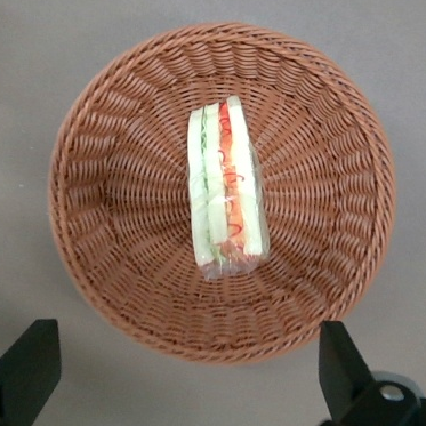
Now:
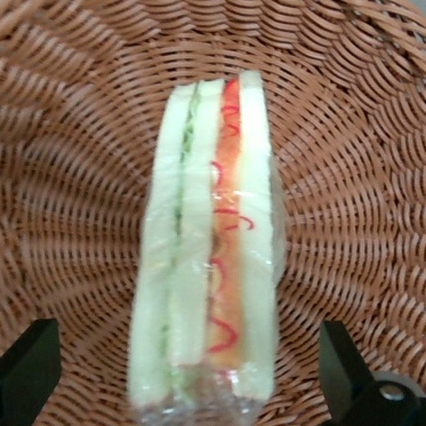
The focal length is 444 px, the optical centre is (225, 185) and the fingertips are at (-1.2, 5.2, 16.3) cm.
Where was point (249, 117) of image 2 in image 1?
[235, 123]
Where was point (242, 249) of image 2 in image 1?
[240, 190]
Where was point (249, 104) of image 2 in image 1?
[234, 115]
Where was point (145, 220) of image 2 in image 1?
[189, 185]
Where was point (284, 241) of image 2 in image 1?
[263, 186]
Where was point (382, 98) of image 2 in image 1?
[312, 99]
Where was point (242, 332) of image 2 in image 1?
[245, 226]
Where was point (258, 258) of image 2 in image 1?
[248, 193]
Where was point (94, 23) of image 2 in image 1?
[140, 83]
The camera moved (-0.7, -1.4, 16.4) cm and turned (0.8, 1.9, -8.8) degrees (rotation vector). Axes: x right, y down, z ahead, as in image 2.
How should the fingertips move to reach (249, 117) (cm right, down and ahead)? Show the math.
Match in image 1: (235, 123)
Lens distortion: small
Corrected for the turn = (235, 123) rotated by (-0.8, -1.9, 8.8) degrees = (229, 130)
Disparity in x = 229 - 249 = -20 px
Pixels from centre = 229 - 225 = 4 px
Depth = (focal length * move right - pixels from centre * move ahead) / disparity = (444 * (-0.7) - 4 * 16.4) / (-20) = (-310.8 - 65.6) / (-20) = -376.4 / (-20) = 18.8 cm
Right of the camera = (x - centre x) * depth / focal length = (249 - 225) * 18.8 / 444 = 1.0 cm
Down from the camera = (y - centre y) * depth / focal length = (117 - 185) * 18.8 / 444 = -2.9 cm
From the fingertips = (right, down, depth) - fingertips = (1.0, -2.9, 18.8) - (-1.2, 5.2, 16.3) = (2.2, -8.1, 2.5) cm
Between the fingers? no
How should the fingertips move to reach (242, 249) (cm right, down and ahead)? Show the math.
Match in image 1: (240, 190)
Lens distortion: small
Corrected for the turn = (240, 190) rotated by (-0.8, -1.9, 8.8) degrees = (224, 197)
Disparity in y = 197 - 249 = -52 px
Pixels from centre = 197 - 185 = 12 px
Depth = (focal length * move down - pixels from centre * move ahead) / disparity = (444 * (-1.4) - 12 * 16.4) / (-52) = (-621.6 - 196.8) / (-52) = -818.4 / (-52) = 15.7 cm
Right of the camera = (x - centre x) * depth / focal length = (242 - 225) * 15.7 / 444 = 0.6 cm
Down from the camera = (y - centre y) * depth / focal length = (249 - 185) * 15.7 / 444 = 2.3 cm
From the fingertips = (right, down, depth) - fingertips = (0.6, 2.3, 15.7) - (-1.2, 5.2, 16.3) = (1.8, -2.9, -0.6) cm
Between the fingers? no
